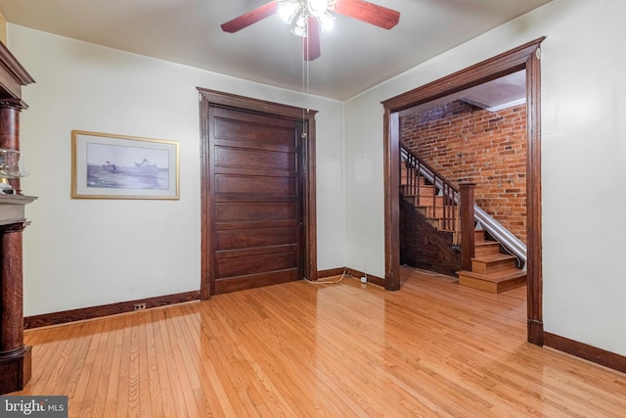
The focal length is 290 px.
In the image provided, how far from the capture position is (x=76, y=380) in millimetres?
1800

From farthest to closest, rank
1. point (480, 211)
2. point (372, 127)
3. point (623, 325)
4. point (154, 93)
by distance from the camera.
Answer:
1. point (480, 211)
2. point (372, 127)
3. point (154, 93)
4. point (623, 325)

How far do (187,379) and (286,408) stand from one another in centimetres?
69

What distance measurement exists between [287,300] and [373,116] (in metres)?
2.62

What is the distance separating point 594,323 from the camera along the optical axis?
198cm

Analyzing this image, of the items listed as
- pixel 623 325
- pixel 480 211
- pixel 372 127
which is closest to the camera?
pixel 623 325

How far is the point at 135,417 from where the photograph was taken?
1484 millimetres

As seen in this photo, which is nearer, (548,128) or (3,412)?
(3,412)

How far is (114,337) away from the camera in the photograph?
2391 mm

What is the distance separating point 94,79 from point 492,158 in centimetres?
539

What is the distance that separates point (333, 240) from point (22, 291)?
329cm

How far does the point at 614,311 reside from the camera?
1899mm

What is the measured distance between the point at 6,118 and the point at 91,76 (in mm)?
1106

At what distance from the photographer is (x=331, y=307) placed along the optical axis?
120 inches

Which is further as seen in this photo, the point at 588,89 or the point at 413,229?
the point at 413,229

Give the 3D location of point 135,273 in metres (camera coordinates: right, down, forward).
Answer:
(-1.82, 0.66, 2.94)

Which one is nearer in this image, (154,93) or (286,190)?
(154,93)

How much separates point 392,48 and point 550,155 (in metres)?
1.70

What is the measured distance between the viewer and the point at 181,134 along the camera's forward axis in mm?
3193

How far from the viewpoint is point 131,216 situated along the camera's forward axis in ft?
9.60

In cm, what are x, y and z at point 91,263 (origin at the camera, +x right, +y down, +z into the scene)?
(-212, 52, 274)

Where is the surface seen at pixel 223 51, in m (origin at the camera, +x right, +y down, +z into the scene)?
(-0.90, -1.59, 2.90)

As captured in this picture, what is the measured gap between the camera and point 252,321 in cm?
271
